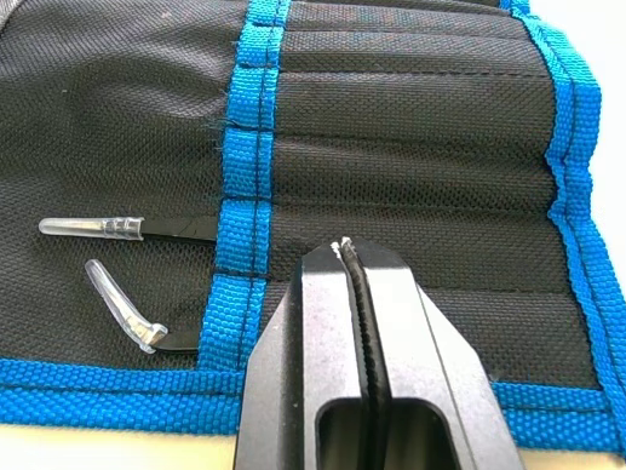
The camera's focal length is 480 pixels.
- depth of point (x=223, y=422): 0.090 m
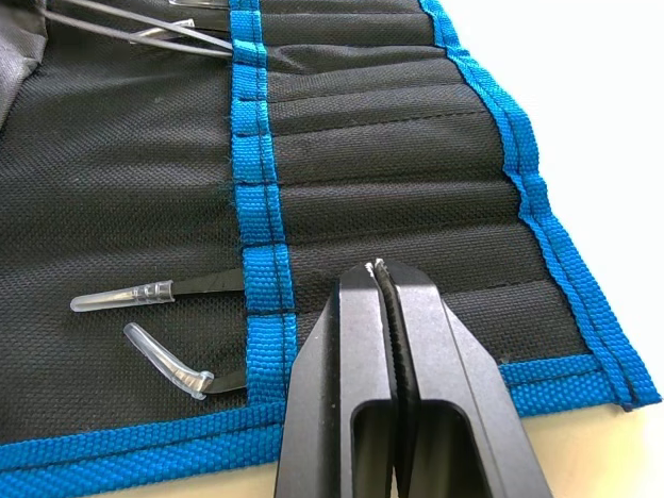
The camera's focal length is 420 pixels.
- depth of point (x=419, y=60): 0.154 m
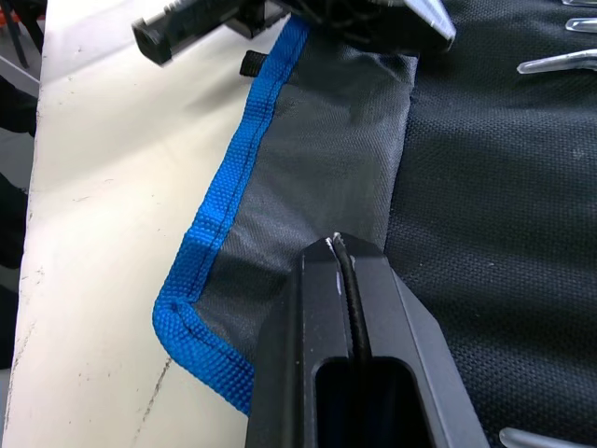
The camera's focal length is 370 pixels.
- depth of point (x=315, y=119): 0.130 m
